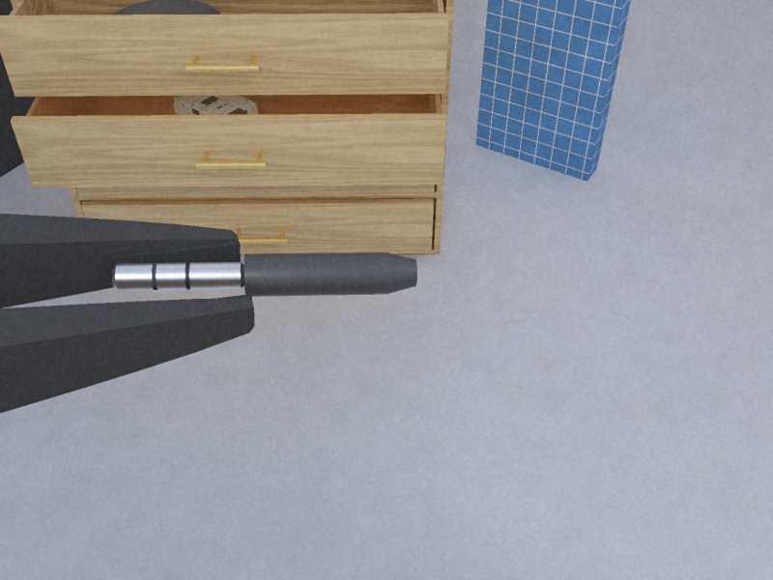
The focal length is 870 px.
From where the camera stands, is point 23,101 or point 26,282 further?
point 23,101

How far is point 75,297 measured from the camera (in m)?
1.574

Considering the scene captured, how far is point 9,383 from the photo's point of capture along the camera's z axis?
0.177 meters

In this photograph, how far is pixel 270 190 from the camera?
1.537 m

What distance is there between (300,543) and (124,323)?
1090mm

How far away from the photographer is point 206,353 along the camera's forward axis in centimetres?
147.4

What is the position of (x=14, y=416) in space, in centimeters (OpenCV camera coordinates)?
(-59.0, 20.0, 137.5)

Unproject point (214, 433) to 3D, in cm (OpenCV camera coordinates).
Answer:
(-26.8, 22.3, 135.1)

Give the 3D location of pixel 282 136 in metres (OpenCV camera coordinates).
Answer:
(-0.153, -0.226, 1.281)

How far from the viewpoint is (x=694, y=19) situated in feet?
7.785

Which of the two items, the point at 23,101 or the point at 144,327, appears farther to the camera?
the point at 23,101

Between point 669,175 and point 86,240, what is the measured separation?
179.5 centimetres

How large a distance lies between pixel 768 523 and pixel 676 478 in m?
0.136

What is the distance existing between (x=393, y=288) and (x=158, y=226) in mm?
58

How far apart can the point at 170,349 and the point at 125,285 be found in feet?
0.070

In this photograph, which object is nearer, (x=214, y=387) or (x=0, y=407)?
(x=0, y=407)

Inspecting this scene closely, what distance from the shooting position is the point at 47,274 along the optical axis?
0.201 m

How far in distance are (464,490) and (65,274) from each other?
1.130 metres

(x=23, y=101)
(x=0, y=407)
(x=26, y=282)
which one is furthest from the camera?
(x=23, y=101)

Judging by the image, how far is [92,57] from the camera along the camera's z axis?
4.045ft

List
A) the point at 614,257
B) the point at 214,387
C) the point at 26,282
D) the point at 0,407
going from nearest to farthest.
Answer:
the point at 0,407 < the point at 26,282 < the point at 214,387 < the point at 614,257

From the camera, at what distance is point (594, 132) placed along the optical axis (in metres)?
1.747

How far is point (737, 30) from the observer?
91.64 inches
